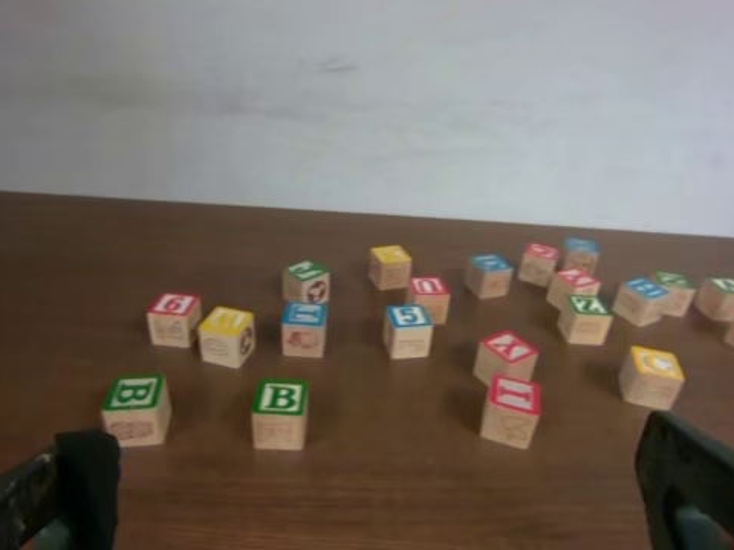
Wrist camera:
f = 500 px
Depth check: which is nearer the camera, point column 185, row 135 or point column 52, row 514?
point column 52, row 514
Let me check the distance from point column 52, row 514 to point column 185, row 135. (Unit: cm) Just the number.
57.7
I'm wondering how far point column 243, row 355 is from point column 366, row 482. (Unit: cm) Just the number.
13.7
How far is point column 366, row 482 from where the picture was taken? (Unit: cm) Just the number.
28.9
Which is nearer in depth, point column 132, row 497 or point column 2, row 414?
point column 132, row 497
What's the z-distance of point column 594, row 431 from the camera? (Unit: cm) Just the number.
33.5
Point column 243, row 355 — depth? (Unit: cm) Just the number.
37.0
